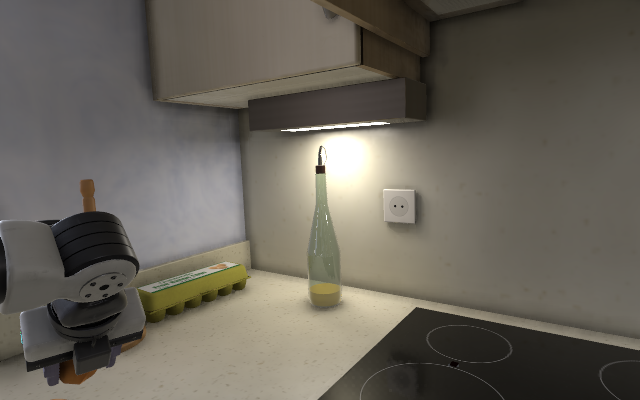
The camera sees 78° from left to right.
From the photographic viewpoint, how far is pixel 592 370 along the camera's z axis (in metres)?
0.644

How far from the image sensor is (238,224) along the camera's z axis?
128.8 centimetres

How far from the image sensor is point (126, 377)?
0.687 metres

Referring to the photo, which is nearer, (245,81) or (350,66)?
(350,66)

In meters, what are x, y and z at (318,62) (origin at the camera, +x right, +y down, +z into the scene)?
(-0.003, -0.251, 0.722)

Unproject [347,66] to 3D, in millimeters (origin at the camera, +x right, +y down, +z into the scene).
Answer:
(49, -237, 703)

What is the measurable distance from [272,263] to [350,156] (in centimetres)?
44.5

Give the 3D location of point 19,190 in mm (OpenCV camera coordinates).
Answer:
(-600, -19, 790)

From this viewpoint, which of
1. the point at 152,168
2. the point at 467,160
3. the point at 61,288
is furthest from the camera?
the point at 152,168

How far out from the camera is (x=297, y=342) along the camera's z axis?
79.1cm

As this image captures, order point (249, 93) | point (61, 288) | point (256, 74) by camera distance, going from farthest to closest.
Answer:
point (249, 93) > point (256, 74) > point (61, 288)

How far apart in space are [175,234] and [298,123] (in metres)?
0.462

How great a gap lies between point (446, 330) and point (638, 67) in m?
0.598

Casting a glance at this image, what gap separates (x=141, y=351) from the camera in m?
0.778

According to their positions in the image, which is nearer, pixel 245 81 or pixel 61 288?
pixel 61 288

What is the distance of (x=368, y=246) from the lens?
1057mm

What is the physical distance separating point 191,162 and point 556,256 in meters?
0.936

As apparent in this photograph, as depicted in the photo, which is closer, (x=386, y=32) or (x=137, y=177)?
(x=386, y=32)

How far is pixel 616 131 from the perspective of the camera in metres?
0.733

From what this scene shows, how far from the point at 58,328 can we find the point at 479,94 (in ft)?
2.762

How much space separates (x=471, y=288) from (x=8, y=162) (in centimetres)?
101.0

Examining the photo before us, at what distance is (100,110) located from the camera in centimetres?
91.5

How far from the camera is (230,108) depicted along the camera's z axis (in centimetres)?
124.2
